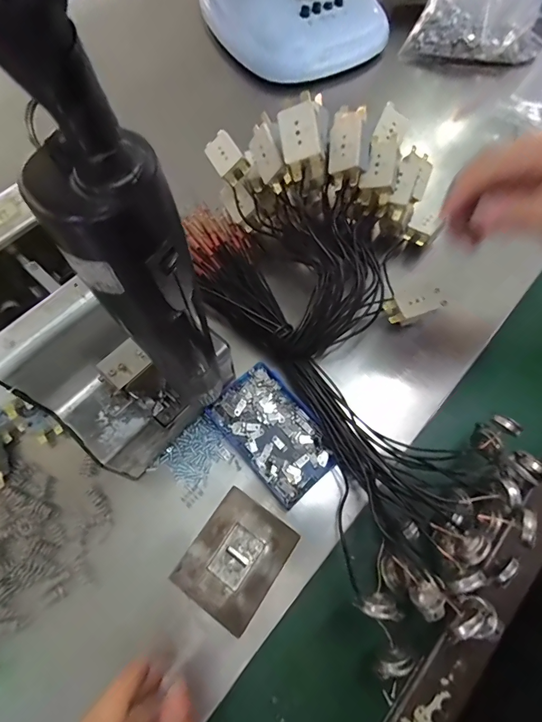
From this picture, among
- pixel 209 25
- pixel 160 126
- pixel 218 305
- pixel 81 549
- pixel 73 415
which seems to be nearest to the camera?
pixel 73 415

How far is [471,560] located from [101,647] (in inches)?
11.20

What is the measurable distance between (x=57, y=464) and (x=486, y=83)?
78.8cm

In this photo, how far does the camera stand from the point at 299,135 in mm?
283

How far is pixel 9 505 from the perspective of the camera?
1.053 feet

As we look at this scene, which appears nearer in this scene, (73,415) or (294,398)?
(73,415)

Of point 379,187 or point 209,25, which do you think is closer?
point 379,187

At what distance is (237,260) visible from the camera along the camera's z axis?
15.44 inches

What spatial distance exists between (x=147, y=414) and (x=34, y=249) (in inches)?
15.51

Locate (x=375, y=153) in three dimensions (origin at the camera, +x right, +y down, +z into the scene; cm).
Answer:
(8.6, -17.2, 32.3)

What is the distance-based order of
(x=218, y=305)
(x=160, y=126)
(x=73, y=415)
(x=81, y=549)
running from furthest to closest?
1. (x=160, y=126)
2. (x=218, y=305)
3. (x=81, y=549)
4. (x=73, y=415)

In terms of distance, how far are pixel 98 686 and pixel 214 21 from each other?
819 mm

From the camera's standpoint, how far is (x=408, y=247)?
1.391 ft

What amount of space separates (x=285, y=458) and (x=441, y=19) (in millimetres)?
673

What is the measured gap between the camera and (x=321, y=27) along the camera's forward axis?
1.774 feet

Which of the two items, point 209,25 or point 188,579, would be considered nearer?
point 188,579

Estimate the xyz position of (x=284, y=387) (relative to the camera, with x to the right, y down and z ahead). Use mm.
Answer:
(13, 25, 359)

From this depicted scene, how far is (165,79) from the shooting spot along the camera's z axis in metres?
0.51

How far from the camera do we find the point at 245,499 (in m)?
0.30

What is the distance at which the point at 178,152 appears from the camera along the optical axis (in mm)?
545

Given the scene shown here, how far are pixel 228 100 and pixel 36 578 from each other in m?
0.62

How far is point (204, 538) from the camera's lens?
29.1 centimetres

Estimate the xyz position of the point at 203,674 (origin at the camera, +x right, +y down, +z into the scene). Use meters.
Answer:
(-0.057, 0.264, 0.328)
